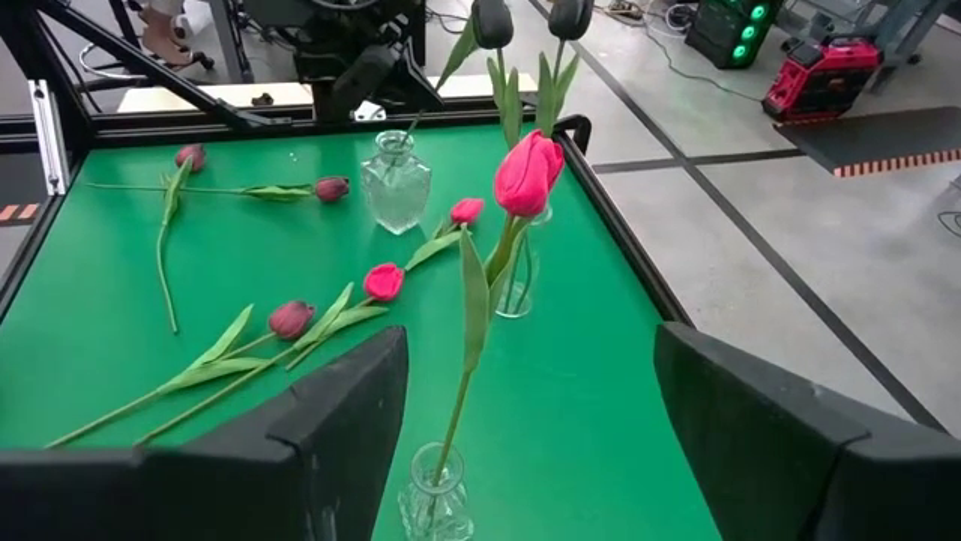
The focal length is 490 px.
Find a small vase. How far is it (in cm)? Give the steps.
Position in the image: (395, 172)
Endpoints: (396, 131), (396, 233)
Size in pixels = 233 − 131 = 102 px
True size ≈ 12.8 cm
Distance = focal length × true size / size in pixels = 490 × 12.8 / 102 = 61.5 cm
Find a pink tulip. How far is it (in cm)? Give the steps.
Position in the image: (529, 172)
Endpoints: (509, 213), (546, 139)
Size in pixels = √((546 − 509)² + (213 − 139)²) = 83 px
True size ≈ 4.3 cm
Distance = focal length × true size / size in pixels = 490 × 4.3 / 83 = 25.4 cm
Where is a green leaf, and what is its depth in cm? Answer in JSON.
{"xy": [472, 269], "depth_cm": 28.0}
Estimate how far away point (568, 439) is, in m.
0.468
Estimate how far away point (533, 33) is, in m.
3.241
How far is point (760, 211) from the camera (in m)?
2.141
